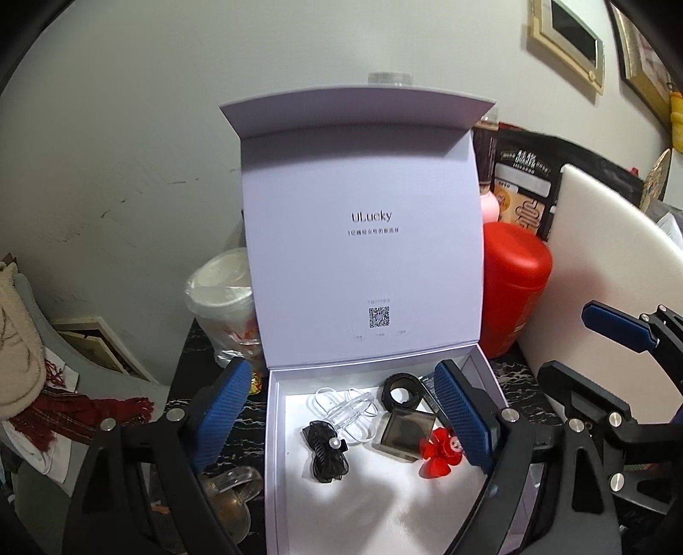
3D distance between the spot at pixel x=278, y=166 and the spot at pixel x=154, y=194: 30.3 cm
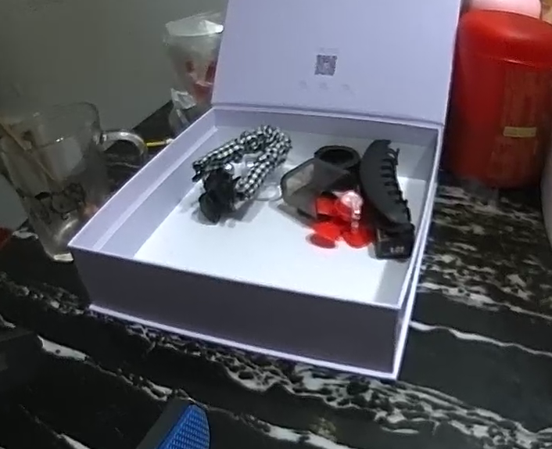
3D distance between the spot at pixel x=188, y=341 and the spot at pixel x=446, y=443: 17.4 cm
